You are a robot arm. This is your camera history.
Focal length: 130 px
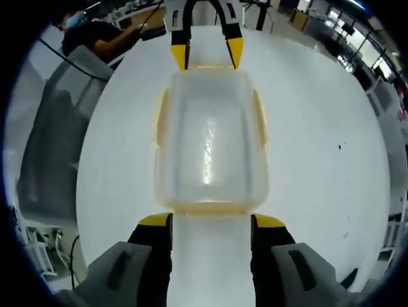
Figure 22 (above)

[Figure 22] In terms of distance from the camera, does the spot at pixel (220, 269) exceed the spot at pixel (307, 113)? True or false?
False
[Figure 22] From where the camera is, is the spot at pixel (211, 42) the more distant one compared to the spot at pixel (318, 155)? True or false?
True
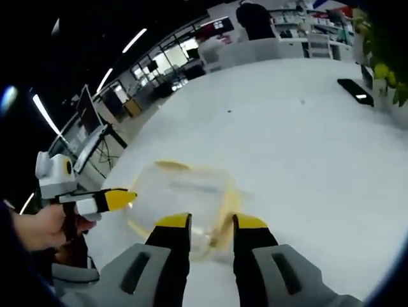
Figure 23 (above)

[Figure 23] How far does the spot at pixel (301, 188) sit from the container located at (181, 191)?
20.7cm
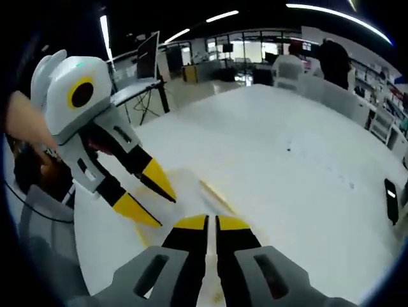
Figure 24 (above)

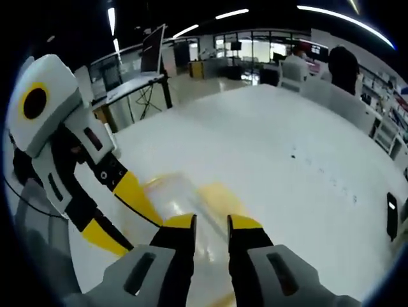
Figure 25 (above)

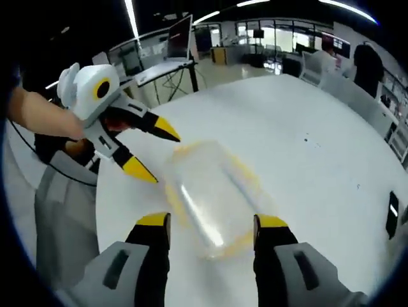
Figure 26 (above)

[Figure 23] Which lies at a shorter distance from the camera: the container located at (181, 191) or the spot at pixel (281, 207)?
The spot at pixel (281, 207)
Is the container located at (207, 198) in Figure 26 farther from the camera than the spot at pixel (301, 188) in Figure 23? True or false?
True
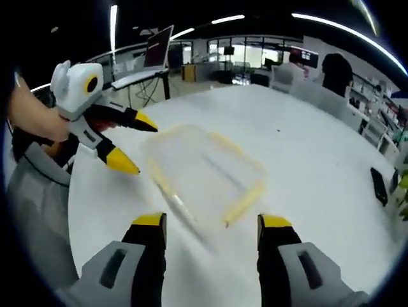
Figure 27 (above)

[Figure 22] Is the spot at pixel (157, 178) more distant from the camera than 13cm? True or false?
True
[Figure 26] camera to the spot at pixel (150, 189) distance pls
26.7cm
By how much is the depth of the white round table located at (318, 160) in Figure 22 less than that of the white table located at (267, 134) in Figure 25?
16.1cm
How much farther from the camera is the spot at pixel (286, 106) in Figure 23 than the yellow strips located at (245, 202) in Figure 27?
8.8cm
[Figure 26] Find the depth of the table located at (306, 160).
25.9cm
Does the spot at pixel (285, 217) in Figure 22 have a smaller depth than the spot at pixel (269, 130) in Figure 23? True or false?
True
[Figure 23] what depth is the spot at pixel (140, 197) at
28.8cm
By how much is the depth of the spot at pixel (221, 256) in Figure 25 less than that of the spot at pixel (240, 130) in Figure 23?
14.3cm
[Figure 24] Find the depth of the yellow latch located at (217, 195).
23.8cm
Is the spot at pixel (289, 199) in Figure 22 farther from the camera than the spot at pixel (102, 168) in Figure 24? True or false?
True
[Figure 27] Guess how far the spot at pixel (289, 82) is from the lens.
168.7cm
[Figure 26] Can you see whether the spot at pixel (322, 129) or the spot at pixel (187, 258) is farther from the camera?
The spot at pixel (322, 129)
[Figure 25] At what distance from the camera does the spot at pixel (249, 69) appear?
392.3cm
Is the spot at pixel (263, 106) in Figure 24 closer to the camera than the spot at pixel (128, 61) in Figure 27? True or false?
True
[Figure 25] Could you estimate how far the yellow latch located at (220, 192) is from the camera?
23.3cm
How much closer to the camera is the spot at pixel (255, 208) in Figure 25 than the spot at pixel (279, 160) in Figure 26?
6.8cm
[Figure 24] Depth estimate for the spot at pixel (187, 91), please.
360.7cm
